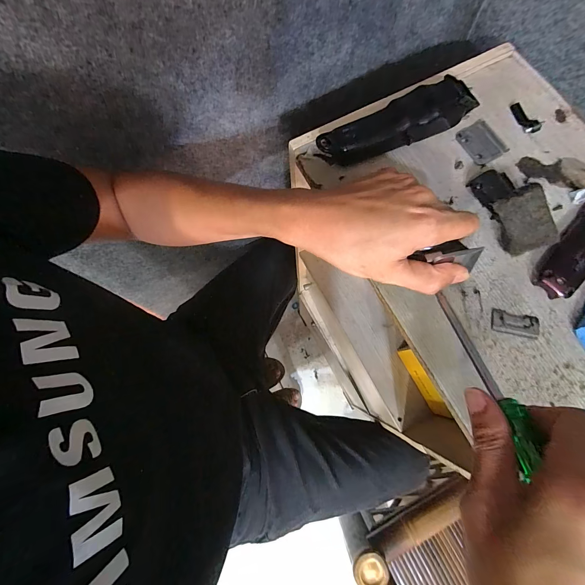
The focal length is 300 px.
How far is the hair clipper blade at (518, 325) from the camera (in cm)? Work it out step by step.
Endpoints: (490, 318), (539, 329)
Physical span ≈ 4.7 cm
Span in pixels = √((539 − 490)² + (329 − 318)²) = 50 px
Depth = focal length × physical span / span in pixels = 300 × 4.7 / 50 = 28.2 cm
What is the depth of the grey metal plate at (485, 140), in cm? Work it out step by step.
Endpoints: (467, 126), (494, 160)
Physical span ≈ 4.8 cm
Span in pixels = √((494 − 467)² + (160 − 126)²) = 43 px
Depth = focal length × physical span / span in pixels = 300 × 4.8 / 43 = 33.5 cm
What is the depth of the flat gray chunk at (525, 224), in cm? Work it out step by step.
Endpoints: (519, 188), (541, 248)
Physical span ≈ 6.1 cm
Span in pixels = √((541 − 519)² + (248 − 188)²) = 64 px
Depth = focal length × physical span / span in pixels = 300 × 6.1 / 64 = 28.6 cm
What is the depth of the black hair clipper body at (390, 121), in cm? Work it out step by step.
Endpoints: (325, 160), (469, 90)
Physical span ≈ 17.1 cm
Span in pixels = √((469 − 325)² + (160 − 90)²) = 160 px
Depth = focal length × physical span / span in pixels = 300 × 17.1 / 160 = 32.1 cm
